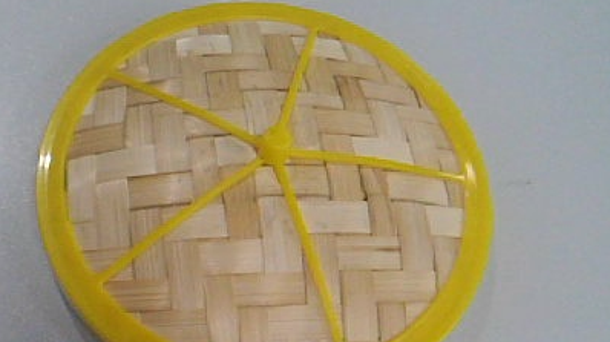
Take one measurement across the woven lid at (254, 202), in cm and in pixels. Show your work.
Actual size ≈ 21.9 cm
Endpoints: (56, 274), (464, 127)
Size in the image = √((464 − 56)² + (274 − 127)²) = 434 px
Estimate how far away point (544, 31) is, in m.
0.450
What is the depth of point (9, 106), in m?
0.399
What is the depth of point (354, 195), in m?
0.351
